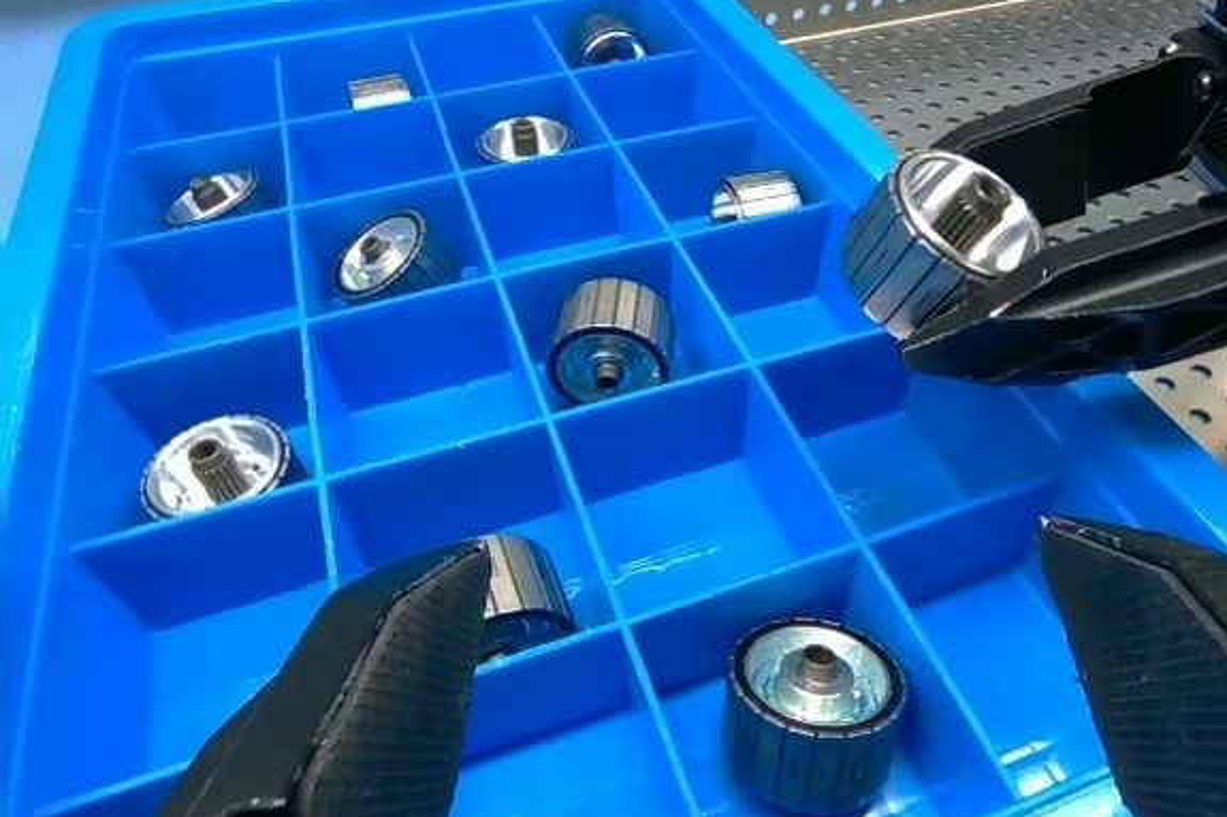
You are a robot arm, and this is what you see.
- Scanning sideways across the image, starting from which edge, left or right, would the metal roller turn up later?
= left
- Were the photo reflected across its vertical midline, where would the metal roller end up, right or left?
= left
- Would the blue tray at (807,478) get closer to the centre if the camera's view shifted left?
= no
